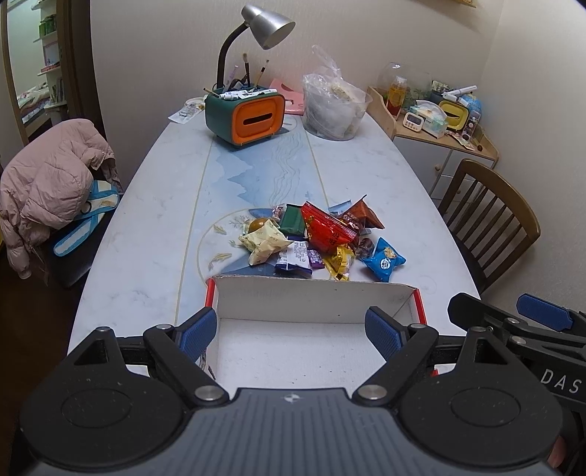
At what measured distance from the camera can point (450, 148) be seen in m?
0.981

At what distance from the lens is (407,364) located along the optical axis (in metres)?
0.071

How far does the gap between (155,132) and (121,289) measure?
1.020 metres

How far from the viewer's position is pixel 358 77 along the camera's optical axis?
105.9cm

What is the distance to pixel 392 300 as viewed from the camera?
0.381 m

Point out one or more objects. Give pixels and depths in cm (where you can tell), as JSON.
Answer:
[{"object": "red packet", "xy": [326, 226], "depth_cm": 47.7}, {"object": "green-and-orange tissue holder", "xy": [245, 117], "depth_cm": 67.9}, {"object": "pink jacket", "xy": [53, 182]}, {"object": "cream packet", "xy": [263, 241], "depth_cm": 46.9}, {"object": "plastic bag", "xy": [332, 108], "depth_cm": 78.2}, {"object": "desk lamp", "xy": [263, 26], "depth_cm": 67.8}]

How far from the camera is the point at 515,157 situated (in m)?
0.903

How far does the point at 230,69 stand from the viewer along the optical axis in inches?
39.13

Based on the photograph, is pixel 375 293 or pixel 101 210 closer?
pixel 375 293

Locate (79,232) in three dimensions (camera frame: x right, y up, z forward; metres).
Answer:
(-0.793, 0.025, 0.812)

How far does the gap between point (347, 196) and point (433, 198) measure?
74.5cm

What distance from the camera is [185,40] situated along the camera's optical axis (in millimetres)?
862

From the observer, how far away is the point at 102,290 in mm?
399

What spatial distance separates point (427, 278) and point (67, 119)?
10.653 feet

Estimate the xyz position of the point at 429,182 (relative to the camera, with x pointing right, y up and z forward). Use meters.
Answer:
(0.597, 0.248, 1.105)

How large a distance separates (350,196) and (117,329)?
567mm

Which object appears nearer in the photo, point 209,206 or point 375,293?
point 375,293

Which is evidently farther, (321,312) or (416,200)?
(416,200)
